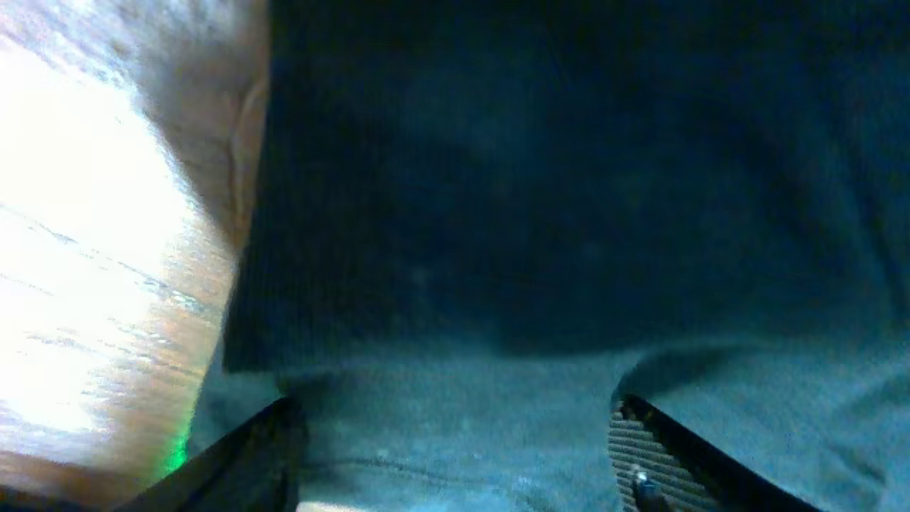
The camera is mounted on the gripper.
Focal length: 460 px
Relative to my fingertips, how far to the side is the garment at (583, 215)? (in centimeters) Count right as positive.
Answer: 1.9
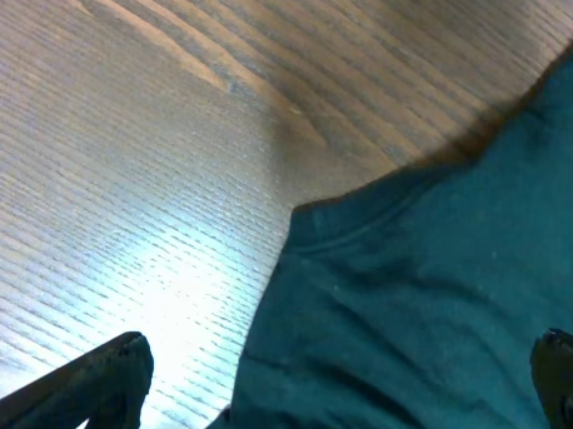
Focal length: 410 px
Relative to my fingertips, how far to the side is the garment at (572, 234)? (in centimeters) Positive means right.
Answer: 14.4
